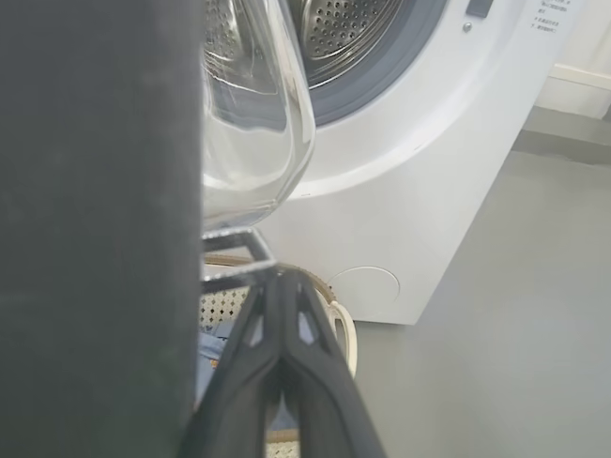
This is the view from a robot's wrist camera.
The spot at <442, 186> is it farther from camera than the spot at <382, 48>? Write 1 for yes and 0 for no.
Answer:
1
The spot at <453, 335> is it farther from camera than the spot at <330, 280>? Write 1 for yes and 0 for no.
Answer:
1
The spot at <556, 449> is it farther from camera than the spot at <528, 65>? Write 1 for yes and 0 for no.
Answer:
1
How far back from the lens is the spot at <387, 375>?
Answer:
64.1 centimeters, roughly.
